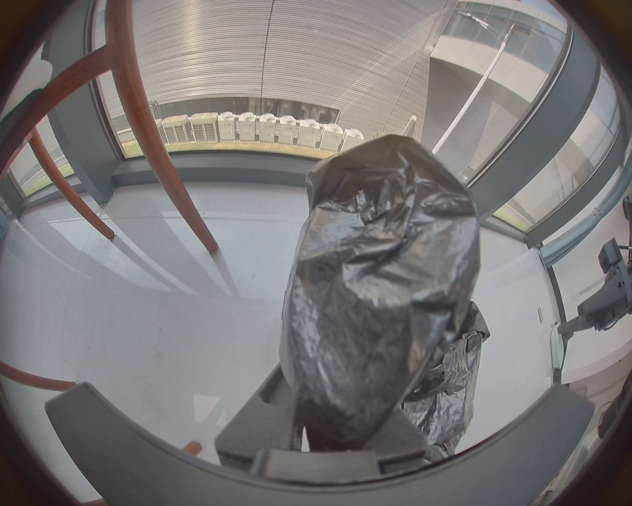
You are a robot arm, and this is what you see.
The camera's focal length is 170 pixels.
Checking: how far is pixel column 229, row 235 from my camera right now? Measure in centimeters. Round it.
About 39 centimeters.

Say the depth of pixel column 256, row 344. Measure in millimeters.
Roughly 296 millimeters.

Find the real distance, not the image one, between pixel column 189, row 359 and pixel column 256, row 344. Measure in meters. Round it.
Around 0.14 meters, point to point.

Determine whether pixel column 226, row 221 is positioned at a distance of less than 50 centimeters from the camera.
yep

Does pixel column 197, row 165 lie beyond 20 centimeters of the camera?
yep

